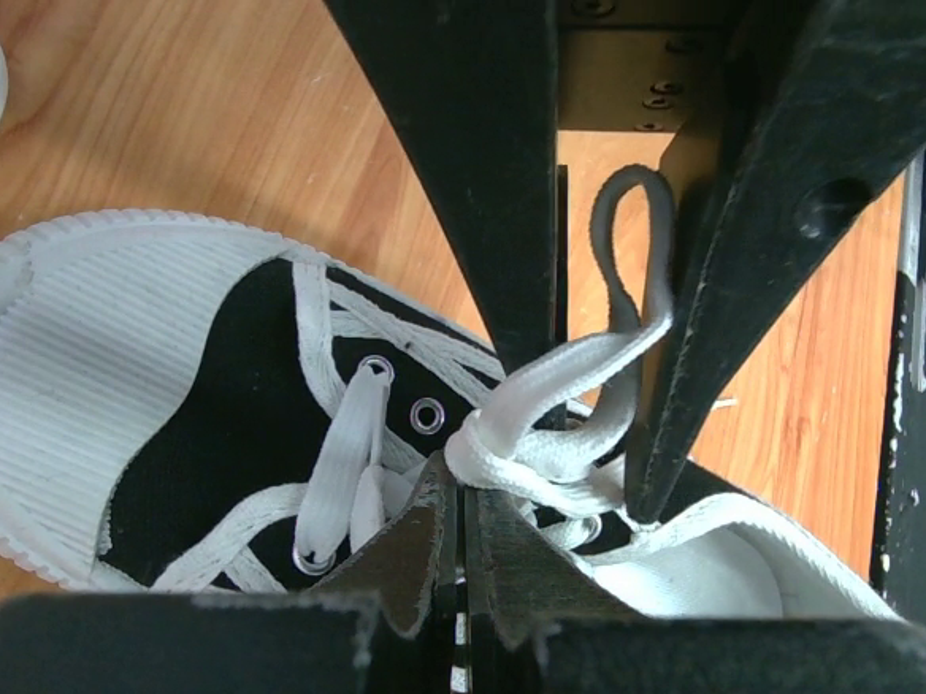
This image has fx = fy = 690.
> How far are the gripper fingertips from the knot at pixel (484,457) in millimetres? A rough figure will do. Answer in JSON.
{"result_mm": 37}
